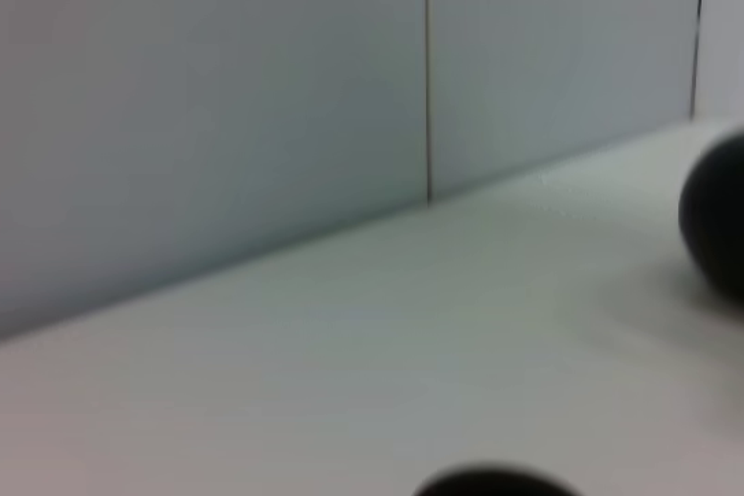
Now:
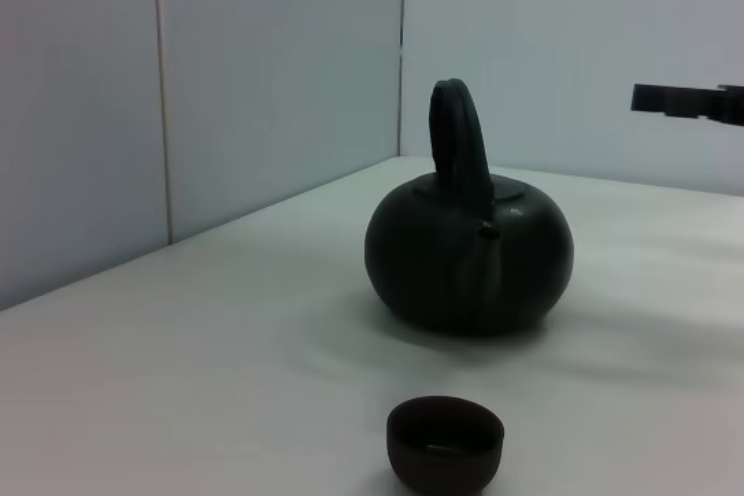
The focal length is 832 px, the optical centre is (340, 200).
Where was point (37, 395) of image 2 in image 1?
[295, 350]
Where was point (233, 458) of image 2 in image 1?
[526, 449]
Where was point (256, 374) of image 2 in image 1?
[545, 351]
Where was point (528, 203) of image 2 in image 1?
out of view
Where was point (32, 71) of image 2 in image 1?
[296, 3]
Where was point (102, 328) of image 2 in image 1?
[361, 284]
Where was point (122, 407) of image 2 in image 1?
[387, 373]
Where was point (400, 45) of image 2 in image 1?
out of view
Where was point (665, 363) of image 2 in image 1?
out of view
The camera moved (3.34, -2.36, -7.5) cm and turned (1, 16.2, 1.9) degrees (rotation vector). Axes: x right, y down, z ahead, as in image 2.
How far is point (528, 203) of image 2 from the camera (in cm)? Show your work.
Same point in image 1: out of view, so can't triangulate
Depth ≈ 51.6 cm
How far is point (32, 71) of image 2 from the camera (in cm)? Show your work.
Same point in image 1: (296, 3)
Lens distortion: small
Without the rotation = (296, 3) rotated by (-1, -16.2, -1.9) degrees = (44, 13)
Shift in y = 13 − 71 = -58 px
Pixels from centre = 13 − 200 = -187 px
Depth = (focal length × move down − pixels from centre × move ahead) ÷ shift = (832 × (-2.36) − (-187) × (-7.5)) ÷ (-58) = (-1963.52 − 1402.5) ÷ (-58) = -3366.02 ÷ (-58) = 58.0 cm
